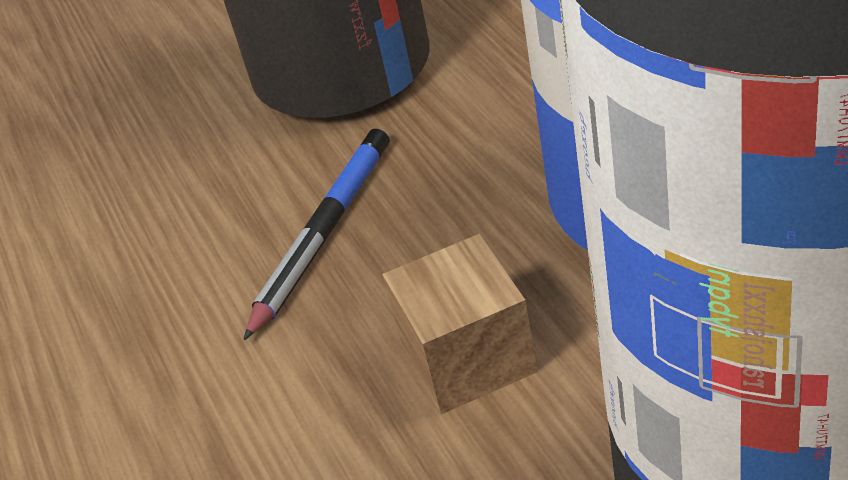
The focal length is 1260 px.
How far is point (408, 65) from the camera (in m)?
0.415
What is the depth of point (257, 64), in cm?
41.0
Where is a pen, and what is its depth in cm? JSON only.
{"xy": [316, 231], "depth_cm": 37.3}
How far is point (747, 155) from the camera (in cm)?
17.4
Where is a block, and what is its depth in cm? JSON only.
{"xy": [461, 323], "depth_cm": 30.8}
